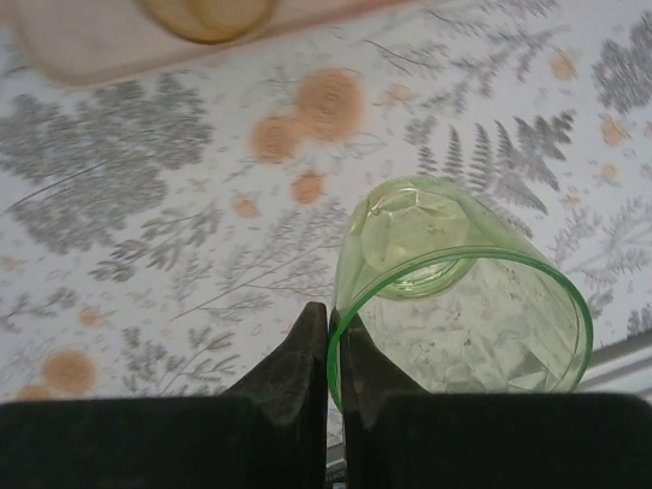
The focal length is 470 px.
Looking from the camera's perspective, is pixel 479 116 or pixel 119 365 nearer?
pixel 479 116

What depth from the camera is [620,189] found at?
0.332 metres

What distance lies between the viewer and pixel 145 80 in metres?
0.301

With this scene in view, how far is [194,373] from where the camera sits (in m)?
0.368

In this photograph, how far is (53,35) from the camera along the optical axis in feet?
0.946

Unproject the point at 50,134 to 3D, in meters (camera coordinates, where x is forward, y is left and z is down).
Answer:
(0.309, 0.180, -0.072)

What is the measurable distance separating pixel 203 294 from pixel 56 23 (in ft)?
0.639

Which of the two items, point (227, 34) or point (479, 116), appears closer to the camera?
point (227, 34)

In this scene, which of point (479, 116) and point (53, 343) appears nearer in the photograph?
point (479, 116)

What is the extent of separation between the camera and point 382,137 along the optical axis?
316 mm

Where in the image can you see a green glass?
(460, 298)

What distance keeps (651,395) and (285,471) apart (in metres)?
0.450

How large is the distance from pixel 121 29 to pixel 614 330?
413 millimetres

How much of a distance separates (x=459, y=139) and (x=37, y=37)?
0.893 ft

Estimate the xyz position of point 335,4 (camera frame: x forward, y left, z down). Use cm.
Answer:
(28.8, -0.6, -14.5)

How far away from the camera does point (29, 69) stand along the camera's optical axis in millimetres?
296

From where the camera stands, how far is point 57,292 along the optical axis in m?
0.343

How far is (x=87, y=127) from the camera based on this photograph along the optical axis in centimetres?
30.8
